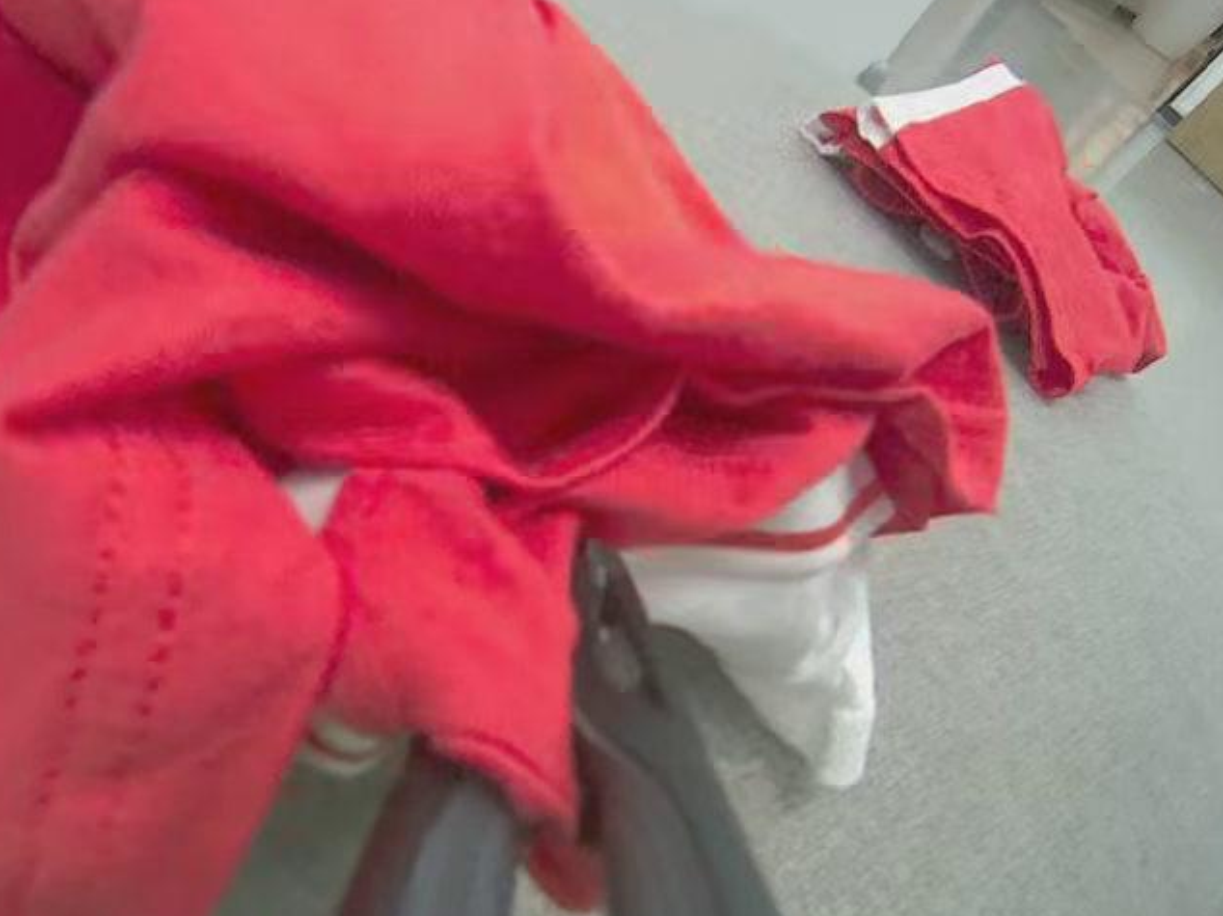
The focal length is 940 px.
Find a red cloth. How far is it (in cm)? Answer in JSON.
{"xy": [969, 170], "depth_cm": 37.5}
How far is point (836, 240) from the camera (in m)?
0.348
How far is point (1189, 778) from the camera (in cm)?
28.8
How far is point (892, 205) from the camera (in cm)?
38.0
